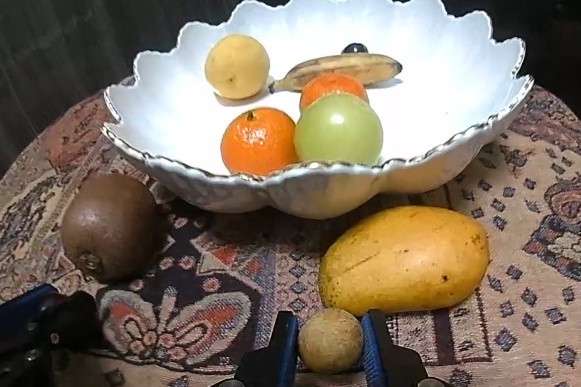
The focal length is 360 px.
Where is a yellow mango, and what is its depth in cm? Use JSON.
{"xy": [408, 258], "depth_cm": 13.8}
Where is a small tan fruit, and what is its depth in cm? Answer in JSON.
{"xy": [331, 336], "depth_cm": 11.9}
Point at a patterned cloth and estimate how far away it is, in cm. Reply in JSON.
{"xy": [565, 325], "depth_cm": 13.8}
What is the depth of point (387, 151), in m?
0.22
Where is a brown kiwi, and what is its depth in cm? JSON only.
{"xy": [110, 229], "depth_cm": 15.7}
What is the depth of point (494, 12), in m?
0.32
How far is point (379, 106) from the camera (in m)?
0.26
